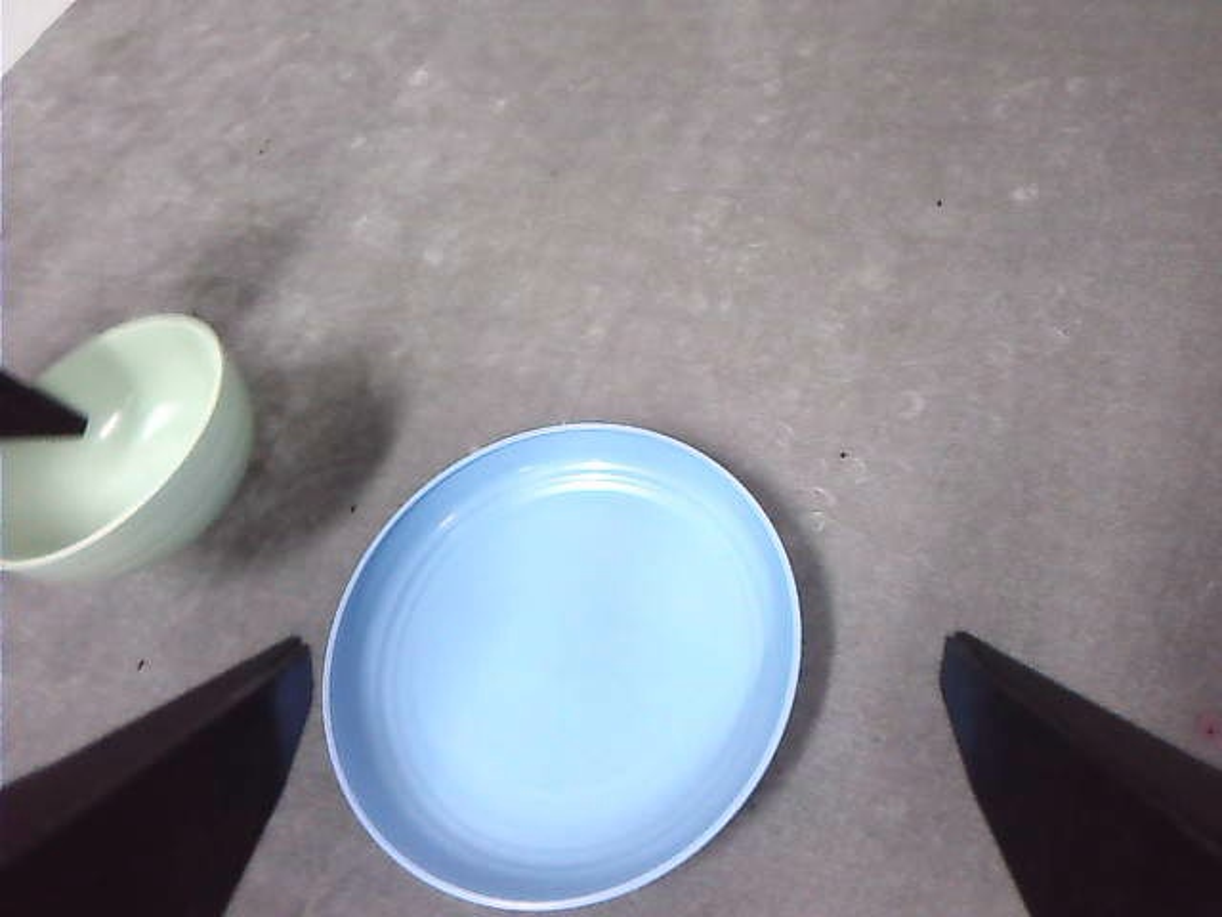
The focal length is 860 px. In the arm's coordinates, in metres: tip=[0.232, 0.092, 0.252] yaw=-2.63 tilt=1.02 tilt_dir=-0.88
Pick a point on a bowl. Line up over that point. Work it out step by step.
Bowl: pixel (126, 449)
Where the gripper would land: (805, 908)
Gap right in the picture ~ -0.302 m
Gap up in the picture ~ 0.203 m
Picture right, in the arm's axes = (cos(yaw), sin(yaw)) = (cos(-2.63), sin(-2.63)) = (-0.872, -0.490)
Picture up, in the arm's axes = (-sin(yaw), cos(yaw)) = (0.490, -0.872)
Move = gap right * picture right + gap up * picture up = -0.302 * (-0.872, -0.490) + 0.203 * (0.490, -0.872) = (0.363, -0.029) m
Target = tip + move = (0.232, 0.092) + (0.363, -0.029) = (0.595, 0.063) m
Length of the move = sqrt(0.363**2 + (-0.029)**2) = 0.364 m
Lined up before the move (within 0.02 m)? 0.364 >= 0.02, so no
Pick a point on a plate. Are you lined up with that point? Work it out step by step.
Plate: pixel (564, 661)
Where the gripper would land: (805, 908)
Gap right in the picture ~ -0.090 m
Gap up in the picture ~ 0.095 m
Picture right, in the arm's axes = (cos(yaw), sin(yaw)) = (cos(-2.63), sin(-2.63)) = (-0.872, -0.490)
Picture up, in the arm's axes = (-sin(yaw), cos(yaw)) = (0.490, -0.872)
Move = gap right * picture right + gap up * picture up = -0.090 * (-0.872, -0.490) + 0.095 * (0.490, -0.872) = (0.125, -0.039) m
Target = tip + move = (0.232, 0.092) + (0.125, -0.039) = (0.357, 0.053) m
Length of the move = sqrt(0.125**2 + (-0.039)**2) = 0.131 m
Lined up (within 0.02 m)? 0.131 >= 0.02, so no
